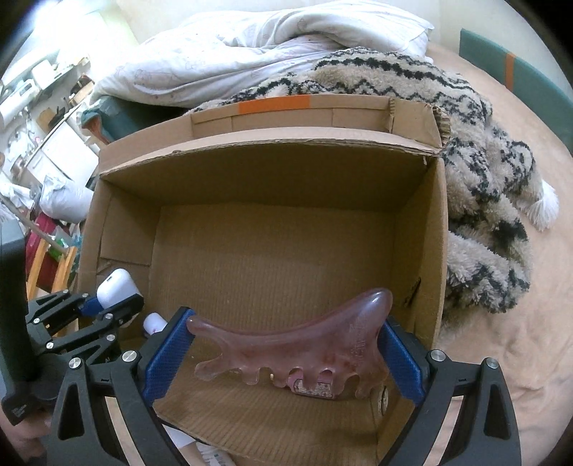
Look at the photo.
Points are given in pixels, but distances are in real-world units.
measured distance the spot at pixel (213, 66) to the spot at pixel (158, 224):
36 cm.
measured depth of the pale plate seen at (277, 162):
Not in frame.
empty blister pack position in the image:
Not visible.
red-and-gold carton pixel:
Not in this picture.
closer: the spot at pixel (240, 61) or the spot at pixel (238, 436):
The spot at pixel (238, 436).
farthest of the pink scraping comb seen at (297, 344) and the spot at pixel (454, 185):
The spot at pixel (454, 185).
